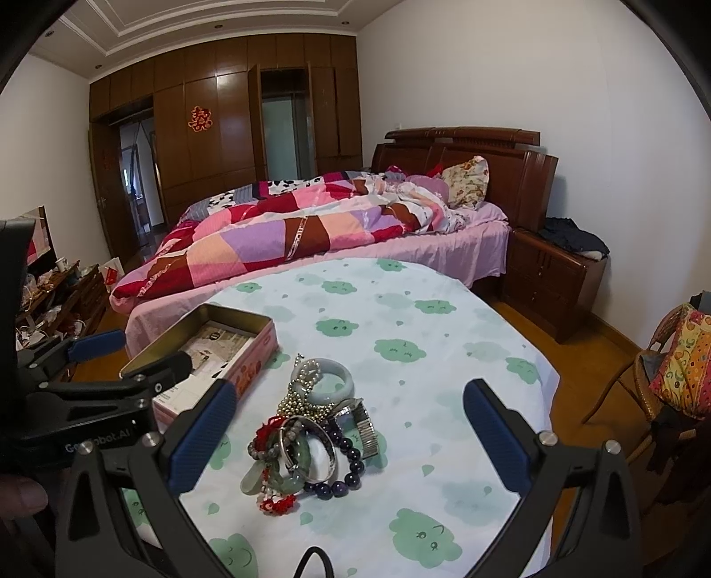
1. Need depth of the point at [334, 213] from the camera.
1.183 m, roughly.
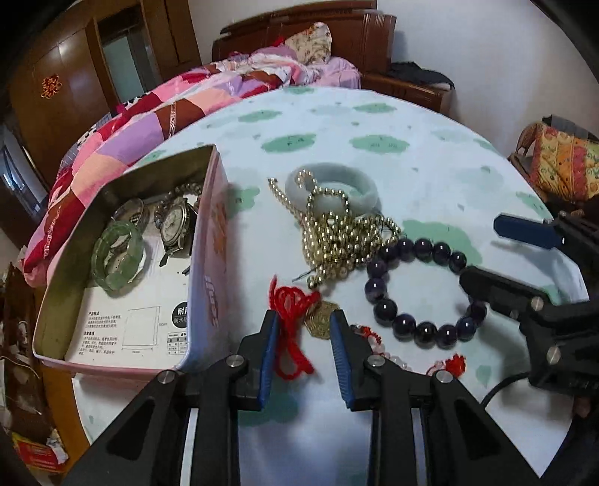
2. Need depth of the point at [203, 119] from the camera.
0.344 m, roughly.
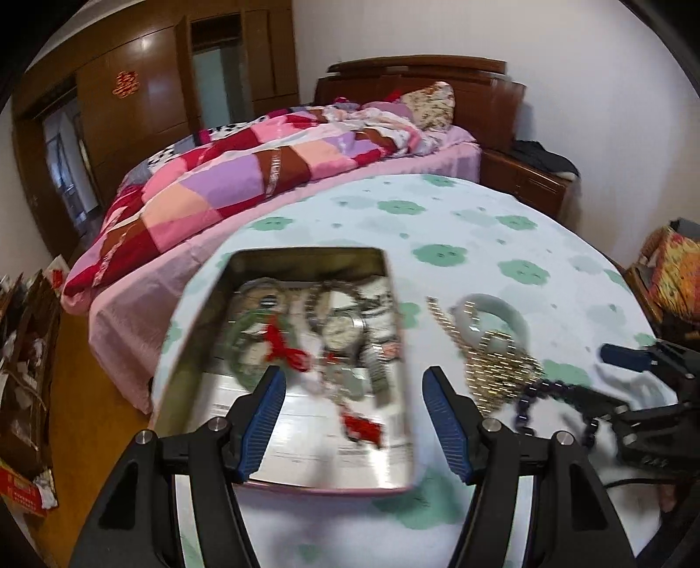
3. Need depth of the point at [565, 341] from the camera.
0.201 m, roughly.
